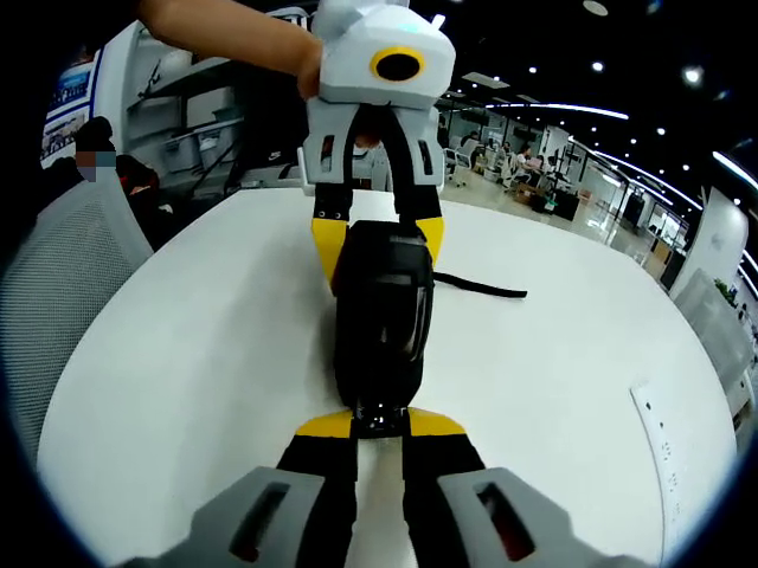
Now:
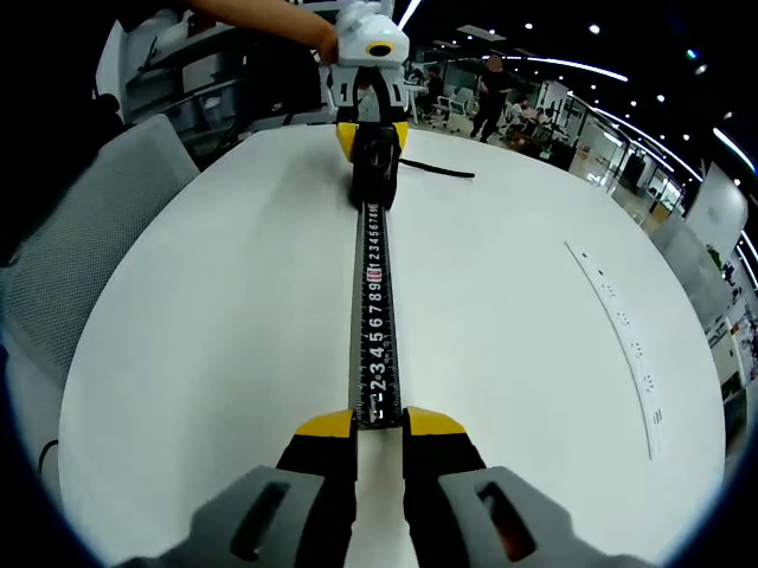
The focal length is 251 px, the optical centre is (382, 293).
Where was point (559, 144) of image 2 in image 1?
[563, 194]
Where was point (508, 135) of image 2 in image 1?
[513, 187]
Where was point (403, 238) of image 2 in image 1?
hidden
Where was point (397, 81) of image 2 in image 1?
[426, 134]
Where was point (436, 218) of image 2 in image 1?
[484, 411]
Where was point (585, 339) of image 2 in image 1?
out of view
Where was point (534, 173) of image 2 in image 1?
[575, 256]
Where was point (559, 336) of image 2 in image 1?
out of view
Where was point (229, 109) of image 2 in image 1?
[226, 152]
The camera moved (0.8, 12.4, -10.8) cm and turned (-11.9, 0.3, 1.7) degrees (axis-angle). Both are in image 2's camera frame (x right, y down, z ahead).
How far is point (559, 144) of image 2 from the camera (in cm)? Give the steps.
In image 1: (563, 194)
Lens distortion: too large to triangulate
Depth ≈ 330.9 cm
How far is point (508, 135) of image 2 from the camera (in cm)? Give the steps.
In image 1: (513, 187)
Lens distortion: too large to triangulate
Depth ≈ 369.1 cm
